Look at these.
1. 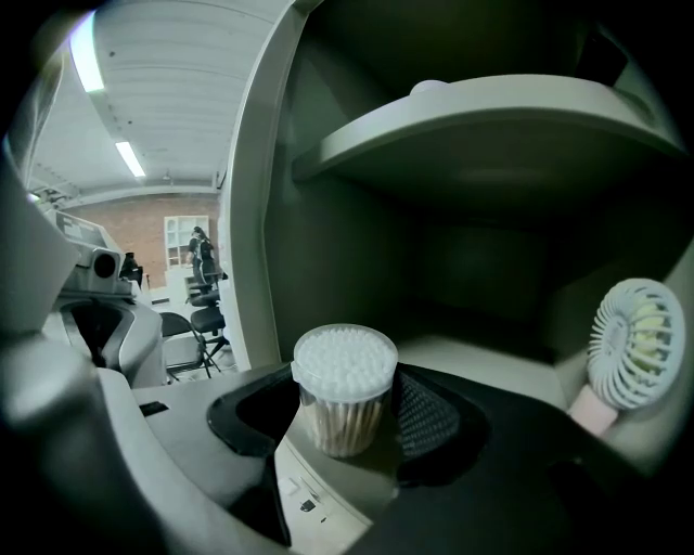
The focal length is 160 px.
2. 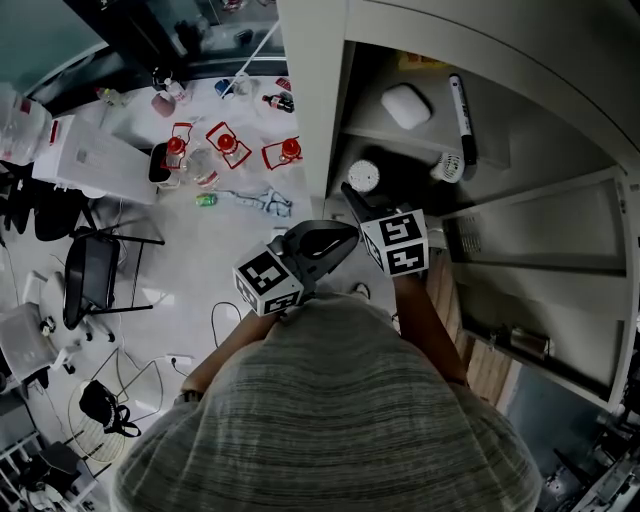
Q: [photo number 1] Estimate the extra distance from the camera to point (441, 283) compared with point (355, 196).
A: My estimate is 17.5 centimeters.
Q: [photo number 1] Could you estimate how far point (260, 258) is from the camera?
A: 10.1 centimeters or so.
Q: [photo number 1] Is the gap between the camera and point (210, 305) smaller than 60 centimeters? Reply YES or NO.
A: NO
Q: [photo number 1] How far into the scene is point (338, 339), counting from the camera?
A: Point (338, 339) sits about 9.4 centimeters away.
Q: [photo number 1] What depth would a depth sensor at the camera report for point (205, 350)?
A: 86.8 centimeters from the camera.
